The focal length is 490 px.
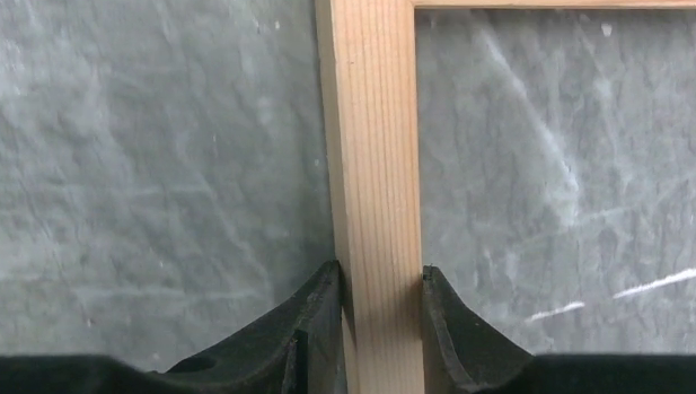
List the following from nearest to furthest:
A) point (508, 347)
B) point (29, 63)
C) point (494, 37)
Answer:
point (508, 347)
point (29, 63)
point (494, 37)

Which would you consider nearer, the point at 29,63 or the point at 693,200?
the point at 29,63

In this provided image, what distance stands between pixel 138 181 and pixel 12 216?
0.099ft

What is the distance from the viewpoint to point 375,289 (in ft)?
0.464

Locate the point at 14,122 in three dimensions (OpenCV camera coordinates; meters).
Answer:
(-0.080, -0.018, 0.127)

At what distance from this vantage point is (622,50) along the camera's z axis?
160 millimetres

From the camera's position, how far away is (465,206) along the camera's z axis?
0.160m

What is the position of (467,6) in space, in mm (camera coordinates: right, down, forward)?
(32, -51, 130)

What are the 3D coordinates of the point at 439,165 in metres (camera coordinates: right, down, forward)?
(0.029, -0.010, 0.154)

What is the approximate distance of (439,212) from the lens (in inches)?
6.22

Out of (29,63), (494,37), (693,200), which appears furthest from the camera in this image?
(693,200)

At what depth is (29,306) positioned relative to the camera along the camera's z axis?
0.137 metres

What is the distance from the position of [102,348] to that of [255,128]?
0.248ft

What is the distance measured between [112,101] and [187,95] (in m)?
0.018

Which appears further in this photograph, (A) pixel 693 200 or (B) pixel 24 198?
(A) pixel 693 200

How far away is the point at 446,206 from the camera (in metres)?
0.158

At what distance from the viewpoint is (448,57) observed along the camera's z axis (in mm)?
147

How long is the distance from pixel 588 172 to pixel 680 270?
6.9cm

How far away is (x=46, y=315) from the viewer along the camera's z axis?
138 mm

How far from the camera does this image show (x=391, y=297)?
143 millimetres

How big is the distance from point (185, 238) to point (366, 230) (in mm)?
51

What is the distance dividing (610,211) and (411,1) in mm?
110

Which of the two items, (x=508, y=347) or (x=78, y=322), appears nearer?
(x=508, y=347)
